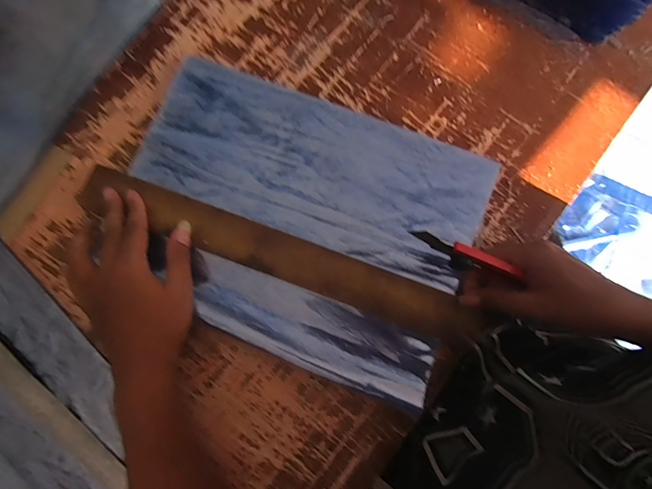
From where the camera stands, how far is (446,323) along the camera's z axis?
368 mm

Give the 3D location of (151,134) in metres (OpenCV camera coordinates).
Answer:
(-0.193, -0.122, 0.393)

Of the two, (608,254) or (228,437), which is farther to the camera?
(608,254)

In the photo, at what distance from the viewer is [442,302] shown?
36.6cm

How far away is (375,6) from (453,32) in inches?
3.94

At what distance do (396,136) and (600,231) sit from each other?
1.210 metres

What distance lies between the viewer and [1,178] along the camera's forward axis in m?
0.391

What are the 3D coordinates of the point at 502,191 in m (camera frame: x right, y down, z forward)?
(0.197, -0.059, 0.397)

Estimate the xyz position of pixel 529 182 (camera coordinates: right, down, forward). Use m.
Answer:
(0.228, -0.069, 0.398)

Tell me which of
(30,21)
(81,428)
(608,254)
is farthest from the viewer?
(608,254)

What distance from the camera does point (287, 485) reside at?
35.3 cm

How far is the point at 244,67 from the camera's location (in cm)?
41.9

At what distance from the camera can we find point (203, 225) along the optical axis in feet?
1.222

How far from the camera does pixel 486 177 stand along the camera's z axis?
0.387 meters

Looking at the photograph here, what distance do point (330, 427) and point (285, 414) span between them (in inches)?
1.84

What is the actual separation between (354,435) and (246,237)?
0.759 feet

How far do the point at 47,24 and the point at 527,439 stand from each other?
0.626 meters

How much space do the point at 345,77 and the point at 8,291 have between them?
1.415 ft

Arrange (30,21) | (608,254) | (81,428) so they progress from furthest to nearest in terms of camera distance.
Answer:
(608,254)
(30,21)
(81,428)

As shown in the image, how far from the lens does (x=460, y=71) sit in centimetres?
41.5

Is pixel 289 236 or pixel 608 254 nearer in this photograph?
pixel 289 236

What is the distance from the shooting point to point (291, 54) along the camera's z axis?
420 mm

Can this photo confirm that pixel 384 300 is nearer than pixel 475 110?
Yes
